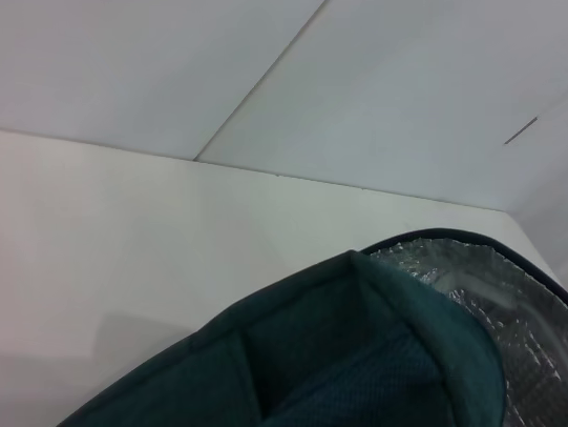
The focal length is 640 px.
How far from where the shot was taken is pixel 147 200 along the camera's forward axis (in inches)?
16.85

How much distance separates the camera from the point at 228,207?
1.585ft

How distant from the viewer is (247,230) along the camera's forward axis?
1.579 feet

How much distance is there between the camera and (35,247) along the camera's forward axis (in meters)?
0.344

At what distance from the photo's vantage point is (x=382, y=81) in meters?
0.507

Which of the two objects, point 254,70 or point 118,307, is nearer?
point 118,307

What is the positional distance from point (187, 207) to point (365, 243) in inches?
7.98

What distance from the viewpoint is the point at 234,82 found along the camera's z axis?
1.420 ft

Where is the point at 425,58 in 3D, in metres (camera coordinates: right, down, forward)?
(0.111, -0.122, 0.507)

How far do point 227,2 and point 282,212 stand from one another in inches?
7.90

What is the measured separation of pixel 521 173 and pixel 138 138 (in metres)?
0.539

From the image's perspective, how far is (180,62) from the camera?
0.396 metres

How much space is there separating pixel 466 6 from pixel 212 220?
24.3cm

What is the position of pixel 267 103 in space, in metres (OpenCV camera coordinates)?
(-0.012, -0.080, 0.467)

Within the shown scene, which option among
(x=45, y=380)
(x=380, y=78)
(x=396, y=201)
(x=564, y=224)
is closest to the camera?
(x=45, y=380)

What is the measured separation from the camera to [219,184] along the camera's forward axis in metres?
0.494

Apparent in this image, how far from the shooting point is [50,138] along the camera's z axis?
1.326ft

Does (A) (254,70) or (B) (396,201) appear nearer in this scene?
(A) (254,70)

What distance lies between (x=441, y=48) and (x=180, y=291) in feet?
0.921

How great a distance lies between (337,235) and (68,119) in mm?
260

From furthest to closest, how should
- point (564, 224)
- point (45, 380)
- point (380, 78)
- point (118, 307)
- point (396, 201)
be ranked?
point (564, 224) → point (396, 201) → point (380, 78) → point (118, 307) → point (45, 380)

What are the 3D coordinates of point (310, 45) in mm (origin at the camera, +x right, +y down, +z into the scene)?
(18, -113, 435)
